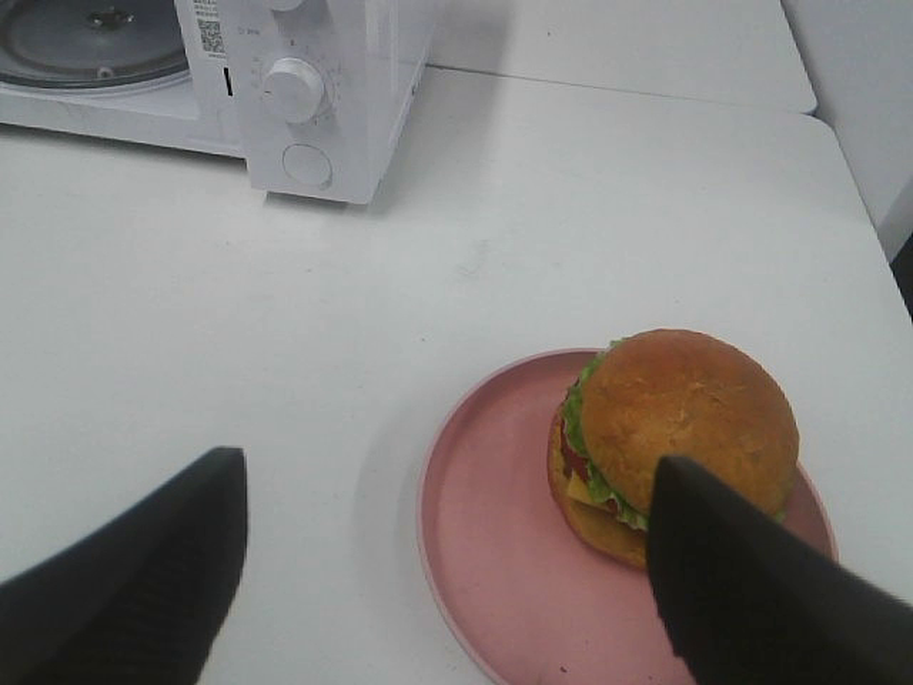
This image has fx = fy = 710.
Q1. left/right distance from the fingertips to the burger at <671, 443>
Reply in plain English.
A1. Best guess: 8.9 cm right.

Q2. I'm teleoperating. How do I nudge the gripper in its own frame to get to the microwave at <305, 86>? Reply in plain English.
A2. I'd say 8.6 cm left, 4.7 cm up and 36.9 cm forward.

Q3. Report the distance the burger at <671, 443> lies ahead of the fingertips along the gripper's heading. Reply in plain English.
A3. About 14.8 cm.

